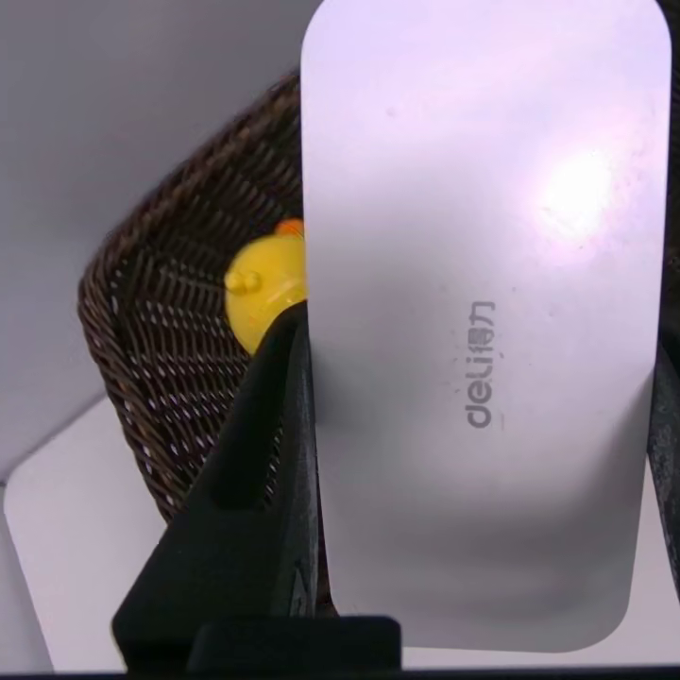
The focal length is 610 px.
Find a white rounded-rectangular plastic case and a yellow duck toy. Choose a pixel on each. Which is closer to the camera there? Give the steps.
White rounded-rectangular plastic case: pixel (487, 102), depth ≈ 10.8 cm
Yellow duck toy: pixel (264, 277), depth ≈ 21.6 cm
Compare the depths: 10.8 < 21.6
Closer to the camera: white rounded-rectangular plastic case
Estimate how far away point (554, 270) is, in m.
0.11
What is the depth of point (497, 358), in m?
0.12
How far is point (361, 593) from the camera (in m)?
0.13
